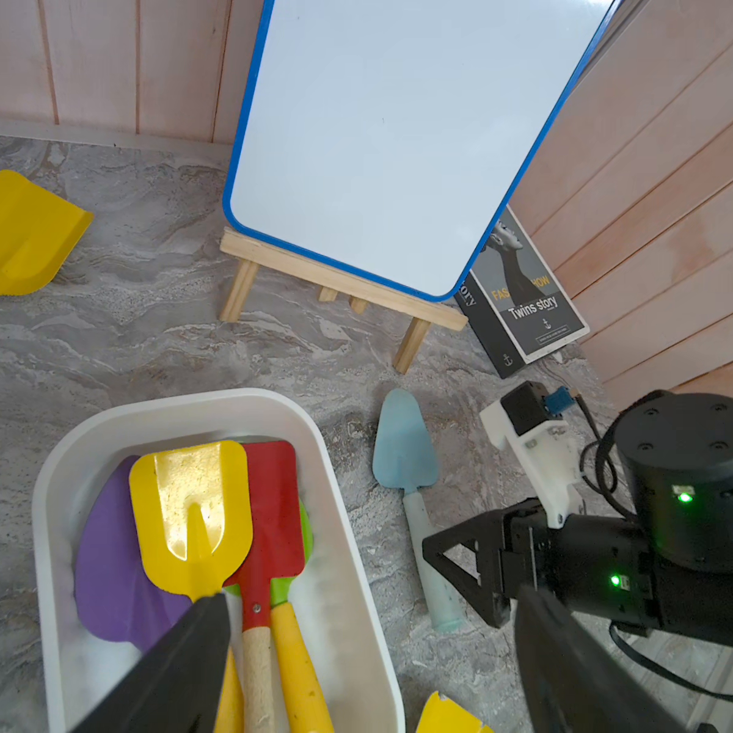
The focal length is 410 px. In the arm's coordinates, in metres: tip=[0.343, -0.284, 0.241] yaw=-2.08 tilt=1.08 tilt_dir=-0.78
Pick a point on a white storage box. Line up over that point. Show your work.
White storage box: at (87, 663)
Where the gripper would land: (213, 630)
Offset right in the image ≈ -0.066 m
Offset up in the image ≈ -0.015 m
Image right, in the arm's axes = (cos(yaw), sin(yaw)) = (cos(-2.08), sin(-2.08)) = (-0.487, -0.873)
Image up, in the arm's axes = (-sin(yaw), cos(yaw)) = (0.873, -0.487)
Move = offset right × image right + offset up × image up = -0.066 × (-0.487, -0.873) + (-0.015) × (0.873, -0.487) = (0.019, 0.065) m
Goal = tip + move = (0.343, -0.284) + (0.019, 0.065) = (0.362, -0.219) m
Distance to move = √(0.019² + 0.065²) = 0.068 m
Lined up to begin with (within 0.02 m)? 0.068 ≥ 0.02, so no
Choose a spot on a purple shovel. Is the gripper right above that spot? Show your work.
Purple shovel: at (132, 612)
Where the gripper would land: (213, 630)
Offset right in the image ≈ -0.050 m
Offset up in the image ≈ 0.009 m
Image right, in the arm's axes = (cos(yaw), sin(yaw)) = (cos(-2.08), sin(-2.08)) = (-0.487, -0.873)
Image up, in the arm's axes = (-sin(yaw), cos(yaw)) = (0.873, -0.487)
Move = offset right × image right + offset up × image up = -0.050 × (-0.487, -0.873) + 0.009 × (0.873, -0.487) = (0.032, 0.039) m
Goal = tip + move = (0.343, -0.284) + (0.032, 0.039) = (0.375, -0.245) m
Distance to move = √(0.032² + 0.039²) = 0.050 m
Lined up (within 0.02 m)? 0.050 ≥ 0.02, so no
